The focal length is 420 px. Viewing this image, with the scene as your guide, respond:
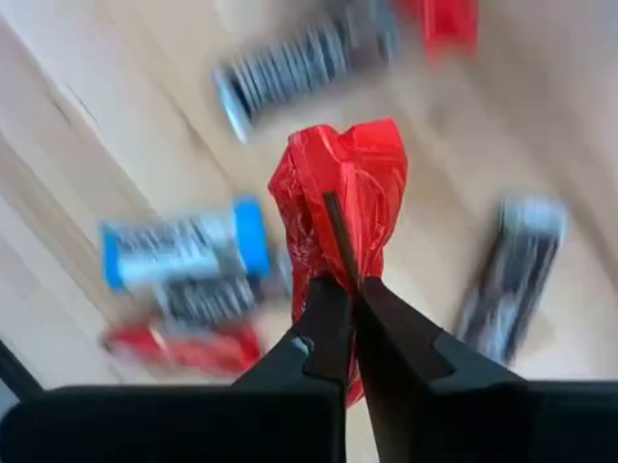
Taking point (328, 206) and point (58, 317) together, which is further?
point (58, 317)

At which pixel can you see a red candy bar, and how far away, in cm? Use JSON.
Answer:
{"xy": [372, 174], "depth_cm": 10.1}

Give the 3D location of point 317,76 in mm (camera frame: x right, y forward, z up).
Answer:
(4, 184, 68)

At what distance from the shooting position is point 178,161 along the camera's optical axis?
0.215 metres

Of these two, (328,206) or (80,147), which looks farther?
(80,147)

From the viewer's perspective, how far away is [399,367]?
2.66 inches

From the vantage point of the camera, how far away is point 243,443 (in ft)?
0.119

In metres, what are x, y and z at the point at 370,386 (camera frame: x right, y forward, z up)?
(0.013, 0.088, -0.033)

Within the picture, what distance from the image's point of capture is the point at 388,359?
0.074 metres

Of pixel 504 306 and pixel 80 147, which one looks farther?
pixel 80 147

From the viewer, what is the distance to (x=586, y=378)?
8.21 inches

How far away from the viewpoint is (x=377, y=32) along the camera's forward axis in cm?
17.3

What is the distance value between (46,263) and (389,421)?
0.235 m

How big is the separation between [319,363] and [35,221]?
0.769ft

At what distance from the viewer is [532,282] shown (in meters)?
0.191

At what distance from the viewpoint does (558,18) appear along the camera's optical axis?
17.2 cm

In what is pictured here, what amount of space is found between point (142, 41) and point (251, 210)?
0.318 feet

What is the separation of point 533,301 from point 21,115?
27.6 centimetres
